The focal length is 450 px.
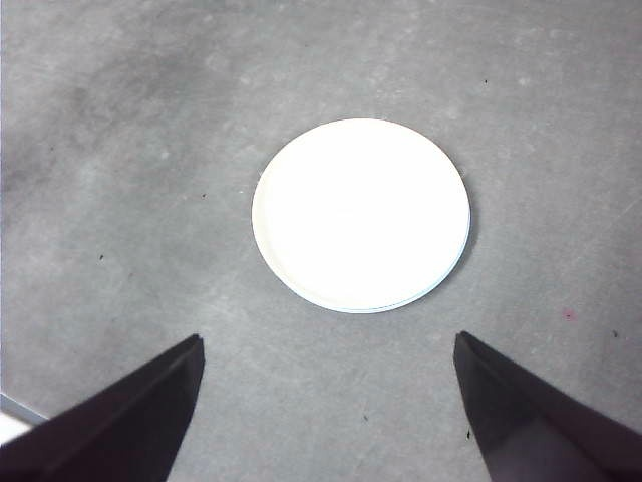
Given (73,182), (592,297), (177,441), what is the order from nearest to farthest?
1. (177,441)
2. (592,297)
3. (73,182)

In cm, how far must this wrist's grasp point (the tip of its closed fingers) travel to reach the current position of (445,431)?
28.2

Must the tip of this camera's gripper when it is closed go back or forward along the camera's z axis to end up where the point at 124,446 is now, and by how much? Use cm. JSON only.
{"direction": "back", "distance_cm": 3.9}

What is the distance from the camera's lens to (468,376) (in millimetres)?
110

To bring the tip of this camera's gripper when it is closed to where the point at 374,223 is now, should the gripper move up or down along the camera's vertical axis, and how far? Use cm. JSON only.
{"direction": "up", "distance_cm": 4.6}

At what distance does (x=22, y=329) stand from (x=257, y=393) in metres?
0.25

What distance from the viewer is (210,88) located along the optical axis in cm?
56.3

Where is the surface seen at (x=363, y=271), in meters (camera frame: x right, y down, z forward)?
(0.033, 0.030, 0.425)

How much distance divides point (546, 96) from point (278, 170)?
0.30 meters

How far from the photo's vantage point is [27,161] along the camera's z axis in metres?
0.55

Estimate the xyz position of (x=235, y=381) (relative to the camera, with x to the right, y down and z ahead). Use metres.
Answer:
(-0.083, 0.125, 0.400)

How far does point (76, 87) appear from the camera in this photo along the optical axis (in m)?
0.59

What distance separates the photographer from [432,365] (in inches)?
15.15

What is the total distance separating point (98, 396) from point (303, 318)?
1.092 ft

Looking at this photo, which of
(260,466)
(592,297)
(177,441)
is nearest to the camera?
(177,441)

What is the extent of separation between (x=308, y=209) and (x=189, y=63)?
284mm

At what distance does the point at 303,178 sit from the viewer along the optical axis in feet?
1.56

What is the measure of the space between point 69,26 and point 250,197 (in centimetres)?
42.6

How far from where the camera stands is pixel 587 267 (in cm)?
40.5

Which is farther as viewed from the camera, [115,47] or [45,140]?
[115,47]

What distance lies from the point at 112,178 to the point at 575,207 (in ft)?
1.60

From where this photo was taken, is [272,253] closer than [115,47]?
Yes

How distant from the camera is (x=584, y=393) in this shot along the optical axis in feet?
1.18

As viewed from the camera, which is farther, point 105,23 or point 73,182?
point 105,23

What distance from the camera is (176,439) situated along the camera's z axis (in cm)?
10.6

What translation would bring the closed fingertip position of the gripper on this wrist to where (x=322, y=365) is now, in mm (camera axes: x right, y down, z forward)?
(-7, 80, 273)

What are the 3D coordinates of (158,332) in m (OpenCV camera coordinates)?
(-0.161, 0.088, 0.429)
